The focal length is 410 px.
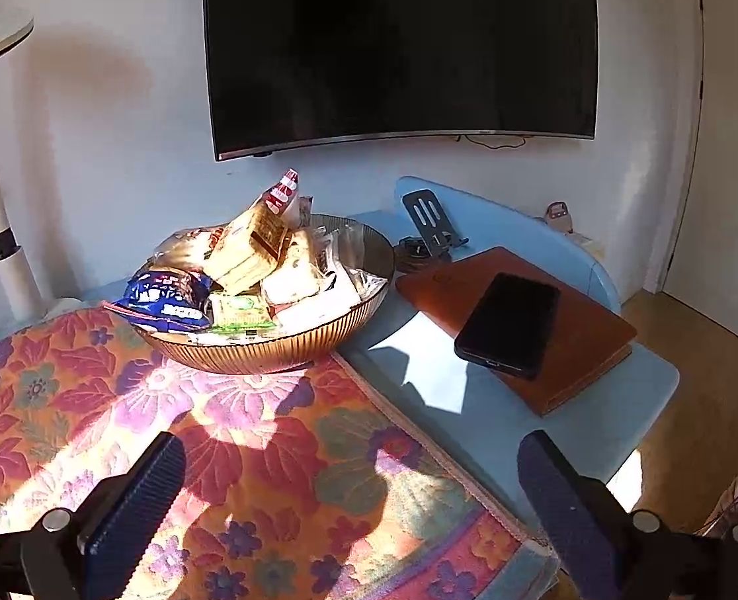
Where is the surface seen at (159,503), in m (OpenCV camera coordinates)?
(-0.053, 0.052, 0.085)

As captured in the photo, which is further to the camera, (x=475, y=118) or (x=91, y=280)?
(x=475, y=118)

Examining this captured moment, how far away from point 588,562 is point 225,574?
212mm

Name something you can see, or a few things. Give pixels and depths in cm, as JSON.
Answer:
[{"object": "pale blue counter", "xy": [413, 360], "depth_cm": 38.6}, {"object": "black phone", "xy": [509, 323], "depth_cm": 37.1}, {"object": "brown leather notebook", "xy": [565, 346], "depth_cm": 36.2}]

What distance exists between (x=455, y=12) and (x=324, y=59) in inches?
10.50

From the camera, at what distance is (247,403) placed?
1.043ft

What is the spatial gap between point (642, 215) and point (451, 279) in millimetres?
1749

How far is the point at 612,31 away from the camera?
946mm

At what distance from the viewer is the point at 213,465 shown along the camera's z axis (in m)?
0.265

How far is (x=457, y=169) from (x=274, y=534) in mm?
789

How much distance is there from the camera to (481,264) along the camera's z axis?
19.90 inches

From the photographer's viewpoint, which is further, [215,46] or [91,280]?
[91,280]

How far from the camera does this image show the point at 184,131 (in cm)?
50.8

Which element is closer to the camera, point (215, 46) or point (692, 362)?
point (215, 46)

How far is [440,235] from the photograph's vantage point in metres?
0.536

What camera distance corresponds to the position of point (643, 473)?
1.044m

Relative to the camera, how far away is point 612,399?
328mm

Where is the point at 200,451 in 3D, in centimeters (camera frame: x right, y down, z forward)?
(-12.7, 11.3, 27.4)
